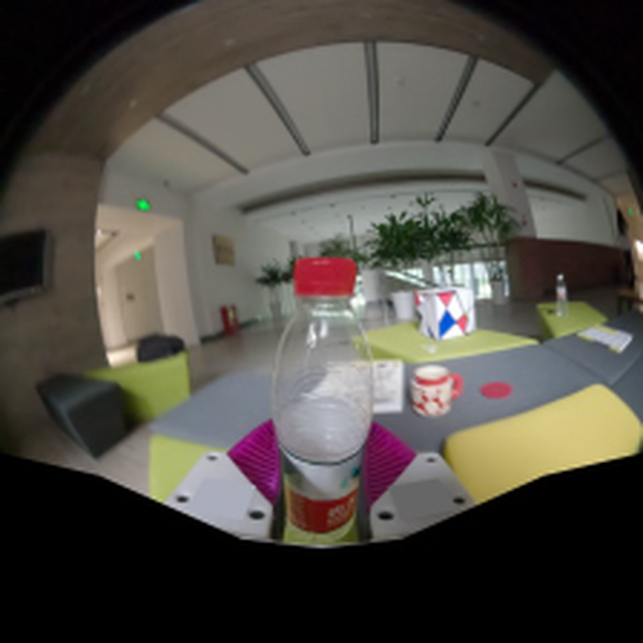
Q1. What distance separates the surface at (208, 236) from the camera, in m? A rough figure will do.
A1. Approx. 4.86 m.

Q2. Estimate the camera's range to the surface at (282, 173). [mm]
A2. Approx. 4273 mm.

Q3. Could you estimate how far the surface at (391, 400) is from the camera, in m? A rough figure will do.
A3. Approx. 0.57 m.

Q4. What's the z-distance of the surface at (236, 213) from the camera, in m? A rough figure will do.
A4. Approx. 5.97 m.

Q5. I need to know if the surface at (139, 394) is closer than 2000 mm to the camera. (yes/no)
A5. Yes.

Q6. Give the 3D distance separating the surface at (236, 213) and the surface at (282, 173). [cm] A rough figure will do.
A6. Approx. 225 cm.

